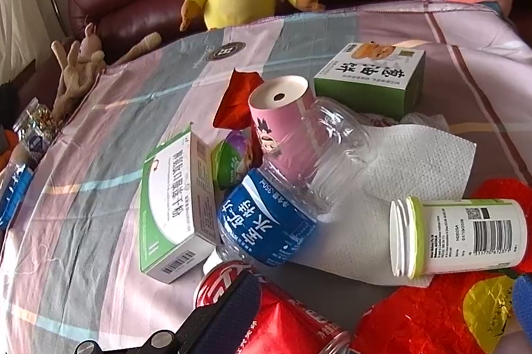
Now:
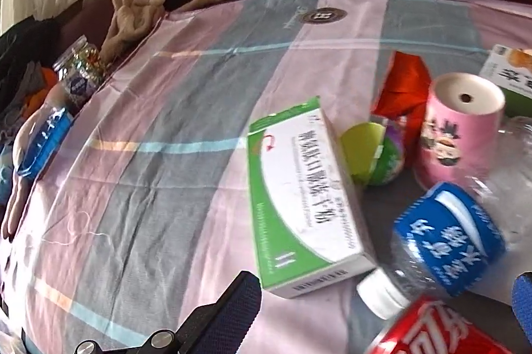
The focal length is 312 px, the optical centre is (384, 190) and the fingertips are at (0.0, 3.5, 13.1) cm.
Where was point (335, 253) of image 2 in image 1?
[180, 236]
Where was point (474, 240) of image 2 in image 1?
[262, 210]
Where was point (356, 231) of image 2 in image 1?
[193, 218]
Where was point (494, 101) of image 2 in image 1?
[299, 93]
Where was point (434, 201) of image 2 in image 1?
[240, 185]
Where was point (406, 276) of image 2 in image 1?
[227, 249]
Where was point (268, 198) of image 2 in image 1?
[149, 207]
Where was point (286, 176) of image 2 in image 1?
[161, 188]
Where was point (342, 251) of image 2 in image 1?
[183, 234]
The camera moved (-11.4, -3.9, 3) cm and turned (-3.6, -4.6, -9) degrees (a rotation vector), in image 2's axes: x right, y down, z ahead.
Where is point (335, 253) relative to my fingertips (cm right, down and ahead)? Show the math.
In image 1: (180, 236)
Lens distortion: too large to triangulate
Estimated depth ≈ 18.2 cm
Right of the camera = (x - centre x) · depth / focal length = (335 - 384) · 18.2 / 312 = -2.9 cm
Down from the camera = (y - centre y) · depth / focal length = (253 - 190) · 18.2 / 312 = 3.7 cm
From the fingertips = (right, down, depth) - fingertips = (-2.9, 3.7, 18.2) - (0.0, 3.5, 13.1) = (-2.9, 0.2, 5.1) cm
Between the fingers? no
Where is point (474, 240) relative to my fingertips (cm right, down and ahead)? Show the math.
In image 1: (262, 210)
Lens distortion: small
Without the rotation = (262, 210) rotated by (3.6, 4.6, 9) degrees = (290, 173)
Disparity in x = 290 - 474 = -184 px
Pixels from centre = 290 - 384 = -94 px
Depth = (focal length · move right - pixels from centre · move ahead) / disparity = (312 · (-11.4) - (-94) · 3) / (-184) = (-3556.8 - (-282)) / (-184) = -3274.8 / (-184) = 17.8 cm
Right of the camera ≈ 5.3 cm
Down from the camera ≈ 3.0 cm
From the fingertips = (right, down, depth) - fingertips = (5.3, 3.0, 17.8) - (0.0, 3.5, 13.1) = (5.3, -0.5, 4.7) cm
Between the fingers? no
